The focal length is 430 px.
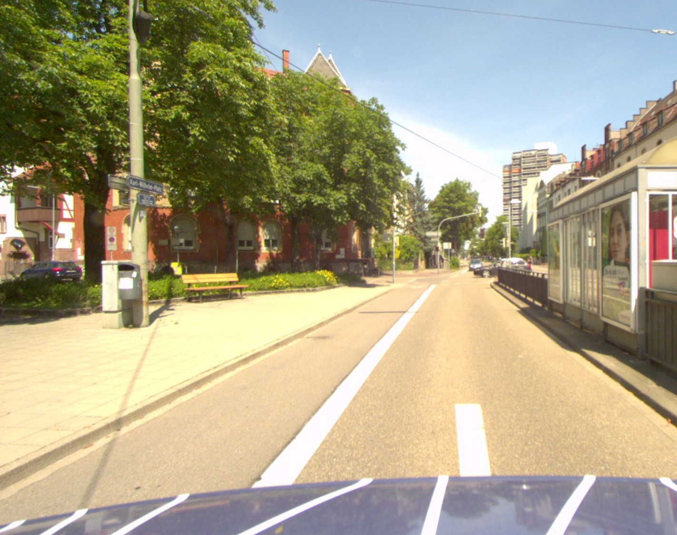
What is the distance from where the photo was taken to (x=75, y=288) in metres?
14.8

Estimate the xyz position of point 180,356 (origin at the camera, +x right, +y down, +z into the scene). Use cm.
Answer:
(-238, 144, 788)

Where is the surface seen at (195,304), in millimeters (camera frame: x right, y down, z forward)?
(-4095, 1128, 14820)

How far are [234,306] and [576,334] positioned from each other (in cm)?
1041

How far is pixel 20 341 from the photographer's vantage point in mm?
9430

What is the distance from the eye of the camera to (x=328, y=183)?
83.3ft

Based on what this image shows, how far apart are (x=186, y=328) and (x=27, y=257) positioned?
47751 millimetres

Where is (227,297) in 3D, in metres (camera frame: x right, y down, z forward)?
(-3.41, 1.02, 15.88)

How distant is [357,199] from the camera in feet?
70.9

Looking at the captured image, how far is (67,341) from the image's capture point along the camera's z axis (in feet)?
30.5

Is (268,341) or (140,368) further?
(268,341)

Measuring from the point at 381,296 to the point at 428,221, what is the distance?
3883 cm

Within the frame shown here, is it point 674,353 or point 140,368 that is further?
point 140,368

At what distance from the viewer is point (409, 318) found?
38.9 feet

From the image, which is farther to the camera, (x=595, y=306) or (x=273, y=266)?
(x=273, y=266)

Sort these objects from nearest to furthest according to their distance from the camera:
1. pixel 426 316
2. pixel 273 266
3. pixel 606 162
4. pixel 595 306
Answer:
pixel 595 306 → pixel 426 316 → pixel 273 266 → pixel 606 162

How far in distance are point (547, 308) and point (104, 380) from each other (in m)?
9.02

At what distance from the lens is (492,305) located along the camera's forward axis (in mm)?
14037

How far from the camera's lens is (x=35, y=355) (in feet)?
26.8

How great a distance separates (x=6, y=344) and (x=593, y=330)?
1006 cm

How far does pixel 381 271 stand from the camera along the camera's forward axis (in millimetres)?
40850

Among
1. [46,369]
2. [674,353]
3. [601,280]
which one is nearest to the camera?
[674,353]

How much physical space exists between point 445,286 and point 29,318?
18.5 meters
